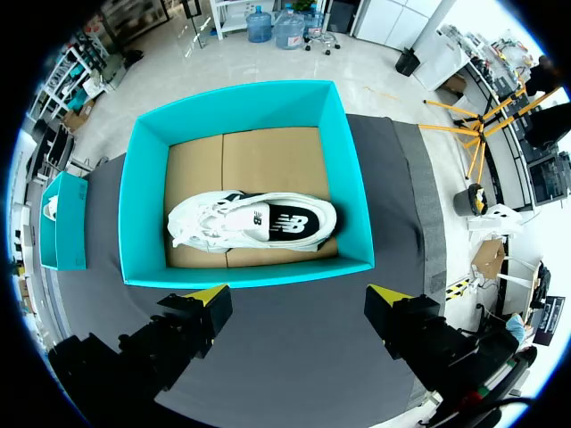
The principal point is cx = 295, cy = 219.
Prompt: Where in 3D space is the tongue, relative to the camera? Use the camera axes x forward, y right, z down and give the answer in metres.
Response: (0.256, -0.068, -0.001)

Prompt: With axes x forward, y right, z down, give the vector in metres that goes from the camera to the shoe.
Response: (0.256, -0.128, 0.004)

Prompt: Measured from the camera, what are the coordinates of the teal shoebox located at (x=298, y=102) along x forward, y right, z down? Please use metres.
Response: (0.294, -0.002, -0.212)

Prompt: Measured from the camera, what are the coordinates of the black insole along x forward, y right, z down? Please use metres.
Response: (0.302, -0.012, 0.006)

